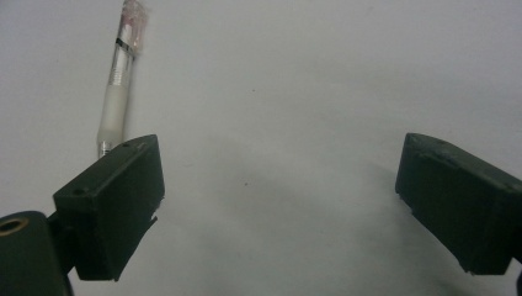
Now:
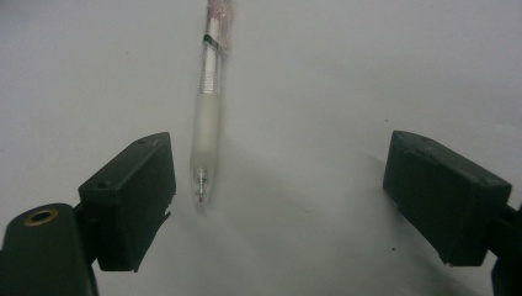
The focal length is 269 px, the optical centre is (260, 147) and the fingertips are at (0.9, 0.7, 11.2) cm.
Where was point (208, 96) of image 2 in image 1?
[117, 88]
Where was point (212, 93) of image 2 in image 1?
[120, 85]
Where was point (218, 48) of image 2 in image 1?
[129, 49]
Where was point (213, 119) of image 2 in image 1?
[120, 105]
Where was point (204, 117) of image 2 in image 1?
[111, 104]
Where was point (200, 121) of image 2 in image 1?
[107, 107]
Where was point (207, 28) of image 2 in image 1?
[119, 33]
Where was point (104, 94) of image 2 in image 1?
[35, 97]
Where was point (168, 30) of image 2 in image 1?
[91, 38]
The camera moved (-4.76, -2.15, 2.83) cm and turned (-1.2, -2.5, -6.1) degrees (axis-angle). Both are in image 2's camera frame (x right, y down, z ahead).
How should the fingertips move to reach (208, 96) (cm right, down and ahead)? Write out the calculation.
Same point in image 1: (117, 88)
Lens distortion: small
With the camera's turn undone = (117, 88) rotated by (1.2, 2.5, 6.1) degrees = (138, 69)
Shift in x = 138 − 208 = -70 px
Pixels from centre = 138 − 260 = -122 px
Depth = (focal length × move right − pixels from centre × move ahead) ÷ shift = (269 × (-4.76) − (-122) × 2.83) ÷ (-70) = (-1280.44 − (-345.26)) ÷ (-70) = -935.18 ÷ (-70) = 13.4 cm
Right of the camera = (x − centre x) × depth ÷ focal length = (208 − 260) × 13.4 ÷ 269 = -2.6 cm
Down from the camera = (y − centre y) × depth ÷ focal length = (96 − 147) × 13.4 ÷ 269 = -2.5 cm
Offset = (right, down, depth) − fingertips = (-2.6, -2.5, 13.4) − (0.9, 0.7, 11.2) = (-3.5, -3.2, 2.2) cm
Between the fingers? no
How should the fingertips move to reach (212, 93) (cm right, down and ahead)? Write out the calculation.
Same point in image 1: (120, 85)
Lens distortion: small
With the camera's turn undone = (120, 85) rotated by (1.2, 2.5, 6.1) degrees = (141, 67)
Shift in x = 141 − 212 = -71 px
Pixels from centre = 141 − 260 = -119 px
Depth = (focal length × move right − pixels from centre × move ahead) ÷ shift = (269 × (-4.76) − (-119) × 2.83) ÷ (-71) = (-1280.44 − (-336.77)) ÷ (-71) = -943.67 ÷ (-71) = 13.3 cm
Right of the camera = (x − centre x) × depth ÷ focal length = (212 − 260) × 13.3 ÷ 269 = -2.4 cm
Down from the camera = (y − centre y) × depth ÷ focal length = (93 − 147) × 13.3 ÷ 269 = -2.7 cm
Offset = (right, down, depth) − fingertips = (-2.4, -2.7, 13.3) − (0.9, 0.7, 11.2) = (-3.3, -3.4, 2.1) cm
Between the fingers? no
